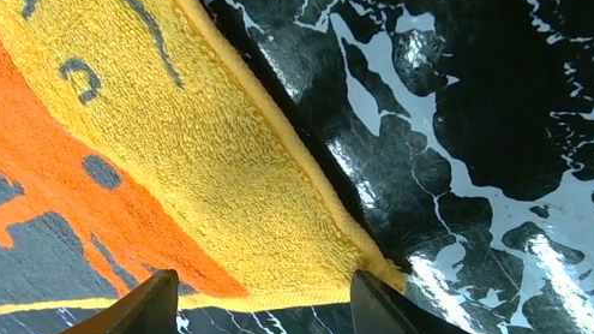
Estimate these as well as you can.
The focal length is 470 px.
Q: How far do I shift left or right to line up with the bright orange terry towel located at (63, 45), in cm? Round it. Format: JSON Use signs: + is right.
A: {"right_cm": -6}
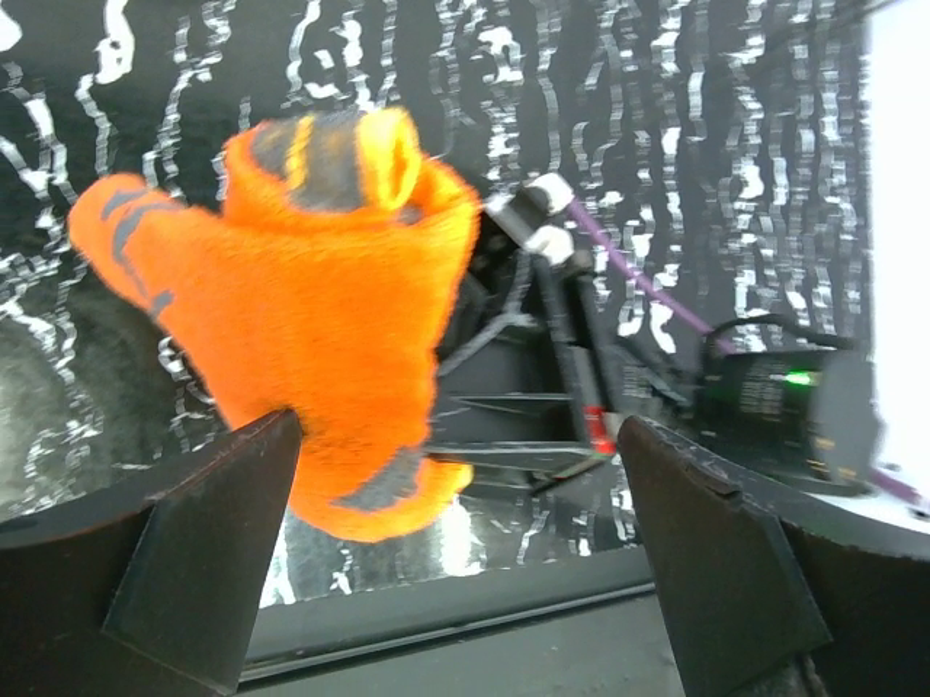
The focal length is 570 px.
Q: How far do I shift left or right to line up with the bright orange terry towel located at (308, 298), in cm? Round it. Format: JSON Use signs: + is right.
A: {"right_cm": -4}
